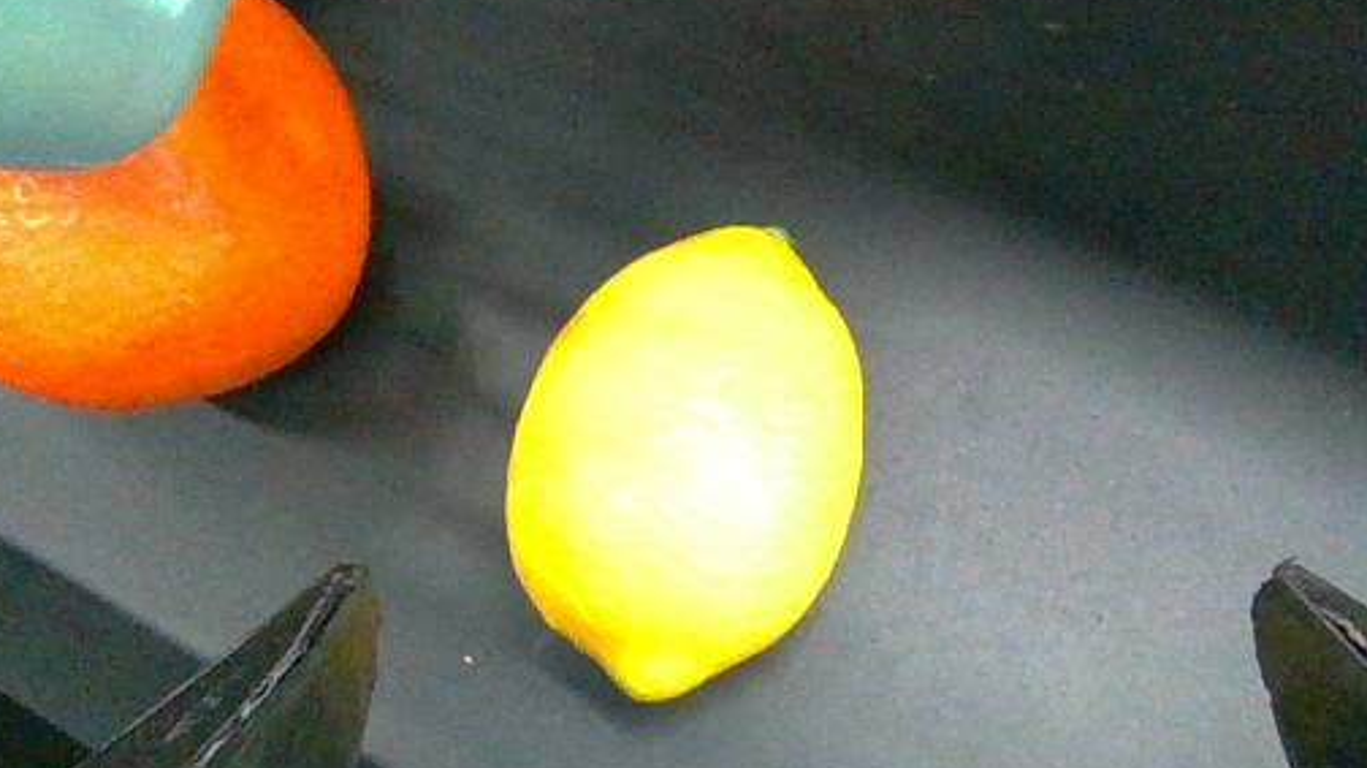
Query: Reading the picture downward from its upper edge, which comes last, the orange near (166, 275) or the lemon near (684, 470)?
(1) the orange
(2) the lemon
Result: 2
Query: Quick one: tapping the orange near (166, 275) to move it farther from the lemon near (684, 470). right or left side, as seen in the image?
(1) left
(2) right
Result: 2
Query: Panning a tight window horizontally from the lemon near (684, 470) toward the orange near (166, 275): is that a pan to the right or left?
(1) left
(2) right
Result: 1
